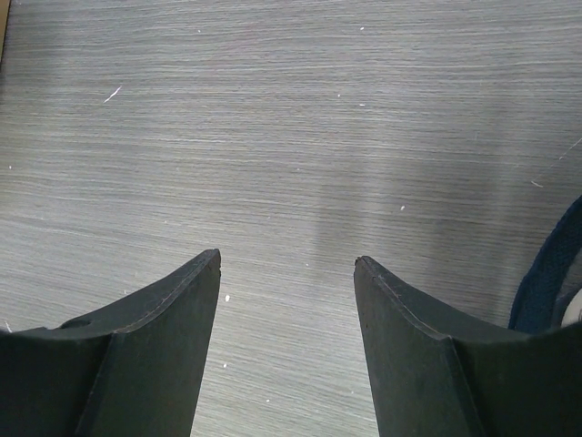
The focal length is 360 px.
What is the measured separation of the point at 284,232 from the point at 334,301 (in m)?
0.07

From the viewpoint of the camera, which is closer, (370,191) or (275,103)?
(370,191)

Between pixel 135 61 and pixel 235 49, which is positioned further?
pixel 135 61

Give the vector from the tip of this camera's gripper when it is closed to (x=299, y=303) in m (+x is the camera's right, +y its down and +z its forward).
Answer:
(0.009, 0.055, 0.157)

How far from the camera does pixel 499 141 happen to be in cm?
26.4

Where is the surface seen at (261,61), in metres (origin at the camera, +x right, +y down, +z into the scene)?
(-0.028, -0.141, 0.320)

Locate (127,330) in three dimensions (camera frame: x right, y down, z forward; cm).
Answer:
(-3.2, 2.2, 6.9)

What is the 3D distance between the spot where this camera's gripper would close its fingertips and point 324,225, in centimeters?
15.5

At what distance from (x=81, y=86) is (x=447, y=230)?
0.39 meters

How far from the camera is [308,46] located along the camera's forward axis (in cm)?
30.7

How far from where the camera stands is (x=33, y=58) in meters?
0.40

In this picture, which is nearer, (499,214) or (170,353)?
(170,353)

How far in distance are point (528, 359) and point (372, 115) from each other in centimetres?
26.9

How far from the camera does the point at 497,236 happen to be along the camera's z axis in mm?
264

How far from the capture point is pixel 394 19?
287 millimetres

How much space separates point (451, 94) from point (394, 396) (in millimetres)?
251

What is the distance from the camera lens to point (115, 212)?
1.189ft

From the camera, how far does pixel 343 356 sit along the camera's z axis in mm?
296

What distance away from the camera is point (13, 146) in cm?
40.4

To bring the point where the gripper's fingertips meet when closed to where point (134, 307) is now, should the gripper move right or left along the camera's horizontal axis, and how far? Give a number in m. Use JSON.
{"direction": "left", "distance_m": 0.036}

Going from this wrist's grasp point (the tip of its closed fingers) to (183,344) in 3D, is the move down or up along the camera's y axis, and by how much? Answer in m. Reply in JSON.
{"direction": "down", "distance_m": 0.018}

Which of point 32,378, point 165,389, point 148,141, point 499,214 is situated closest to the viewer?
point 32,378

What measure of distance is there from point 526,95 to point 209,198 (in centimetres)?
26.9

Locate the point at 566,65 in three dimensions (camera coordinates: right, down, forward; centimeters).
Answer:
(19.7, -11.0, 25.3)

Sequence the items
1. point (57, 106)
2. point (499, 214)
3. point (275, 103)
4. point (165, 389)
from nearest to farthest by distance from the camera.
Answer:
point (165, 389) → point (499, 214) → point (275, 103) → point (57, 106)

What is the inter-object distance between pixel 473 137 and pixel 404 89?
0.215ft

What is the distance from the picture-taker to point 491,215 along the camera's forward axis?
0.27m
